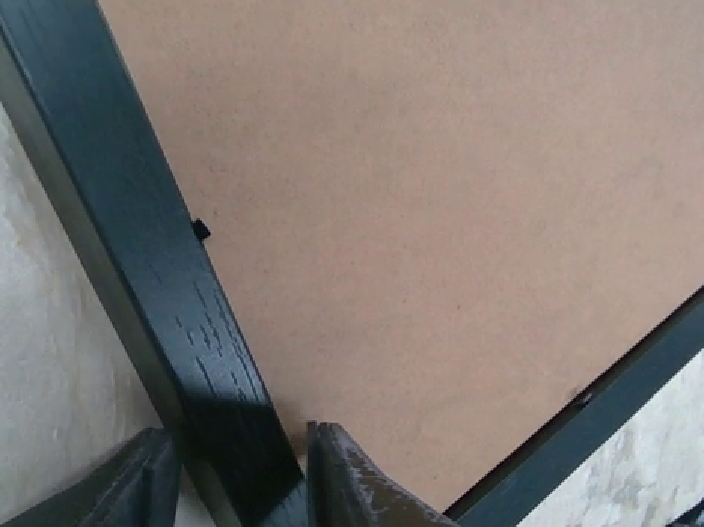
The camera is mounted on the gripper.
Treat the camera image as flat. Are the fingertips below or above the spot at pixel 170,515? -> In the camera image, the fingertips are above the spot at pixel 170,515.
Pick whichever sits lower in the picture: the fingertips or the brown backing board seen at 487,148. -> In the picture, the fingertips appear lower than the brown backing board seen at 487,148.
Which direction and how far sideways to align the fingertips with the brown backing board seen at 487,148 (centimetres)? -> Just about 7 centimetres to the right.
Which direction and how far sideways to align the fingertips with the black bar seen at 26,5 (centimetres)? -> Just about 4 centimetres to the left.
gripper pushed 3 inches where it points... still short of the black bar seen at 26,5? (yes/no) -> No.
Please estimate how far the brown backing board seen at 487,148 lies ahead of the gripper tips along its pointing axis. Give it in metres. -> 0.08 metres more.
